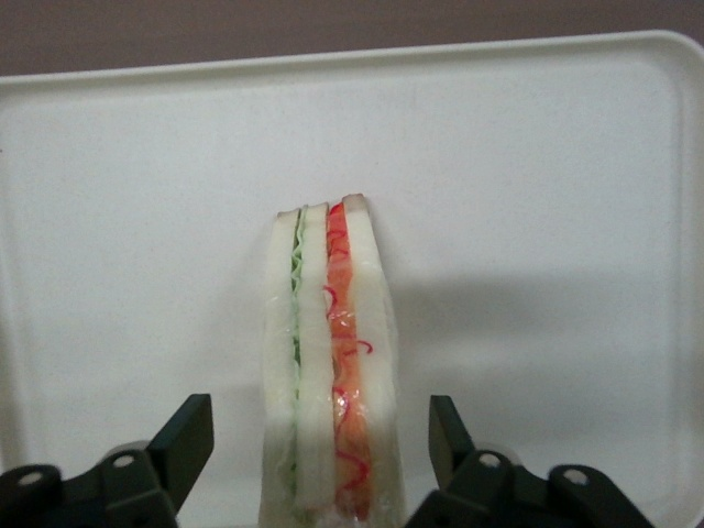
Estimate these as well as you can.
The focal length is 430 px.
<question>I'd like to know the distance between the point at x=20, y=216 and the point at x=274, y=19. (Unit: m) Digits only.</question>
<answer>0.166</answer>
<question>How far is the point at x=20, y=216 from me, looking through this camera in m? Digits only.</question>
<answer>0.221</answer>
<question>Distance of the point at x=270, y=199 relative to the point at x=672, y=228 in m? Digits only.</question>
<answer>0.210</answer>
